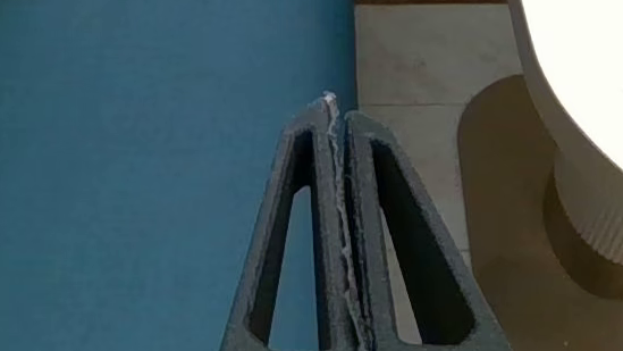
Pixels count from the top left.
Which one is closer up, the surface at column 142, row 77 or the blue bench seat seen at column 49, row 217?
The blue bench seat seen at column 49, row 217.
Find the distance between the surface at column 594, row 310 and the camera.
Roughly 116.5 centimeters.
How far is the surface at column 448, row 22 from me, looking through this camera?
Roughly 167.5 centimeters.
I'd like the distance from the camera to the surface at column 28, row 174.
Roughly 73.9 centimeters.
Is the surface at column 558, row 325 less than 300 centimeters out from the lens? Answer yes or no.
Yes.
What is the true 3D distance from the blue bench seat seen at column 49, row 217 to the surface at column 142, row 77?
Roughly 21.2 centimeters.
